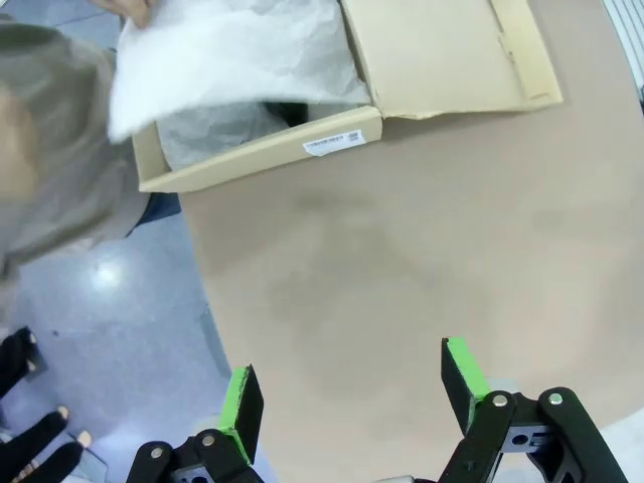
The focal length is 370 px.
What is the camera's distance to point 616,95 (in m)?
0.326

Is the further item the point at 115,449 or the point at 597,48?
the point at 115,449

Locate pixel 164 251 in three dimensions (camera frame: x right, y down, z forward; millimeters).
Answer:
(-651, 13, 1393)

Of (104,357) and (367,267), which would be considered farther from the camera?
(104,357)

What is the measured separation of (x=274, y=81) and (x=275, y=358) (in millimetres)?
308

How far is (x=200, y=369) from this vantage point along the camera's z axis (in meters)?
1.458

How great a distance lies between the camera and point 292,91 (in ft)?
0.912

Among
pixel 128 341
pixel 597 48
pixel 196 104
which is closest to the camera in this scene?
pixel 196 104

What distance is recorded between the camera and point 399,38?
10.21 inches

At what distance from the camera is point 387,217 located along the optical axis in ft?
1.264

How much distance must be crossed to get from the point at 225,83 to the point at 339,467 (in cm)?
47.7

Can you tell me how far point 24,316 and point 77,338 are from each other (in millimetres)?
483

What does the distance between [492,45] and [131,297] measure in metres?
1.588

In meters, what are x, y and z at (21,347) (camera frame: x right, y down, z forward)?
(-1.718, 0.566, 1.502)

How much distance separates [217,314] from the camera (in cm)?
42.5

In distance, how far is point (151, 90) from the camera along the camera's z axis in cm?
26.8

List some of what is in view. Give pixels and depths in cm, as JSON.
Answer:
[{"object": "box", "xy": [263, 150], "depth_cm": 27.9}, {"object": "tissue", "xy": [230, 51], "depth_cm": 27.4}]

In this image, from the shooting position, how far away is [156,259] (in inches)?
55.27
